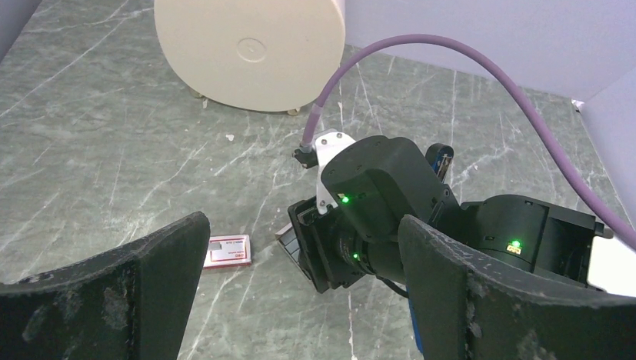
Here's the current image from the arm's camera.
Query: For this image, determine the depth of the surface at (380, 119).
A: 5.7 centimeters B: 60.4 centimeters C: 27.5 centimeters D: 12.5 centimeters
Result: B
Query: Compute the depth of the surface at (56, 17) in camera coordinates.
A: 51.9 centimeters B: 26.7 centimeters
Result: A
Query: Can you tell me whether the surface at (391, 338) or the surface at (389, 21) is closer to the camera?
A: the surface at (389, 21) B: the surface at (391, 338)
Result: B
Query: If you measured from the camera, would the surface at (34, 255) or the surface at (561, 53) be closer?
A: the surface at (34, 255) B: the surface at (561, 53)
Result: A
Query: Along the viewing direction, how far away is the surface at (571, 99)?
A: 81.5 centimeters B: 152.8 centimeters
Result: A
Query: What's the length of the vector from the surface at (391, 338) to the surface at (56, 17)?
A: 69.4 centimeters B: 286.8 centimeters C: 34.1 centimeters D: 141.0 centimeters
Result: A
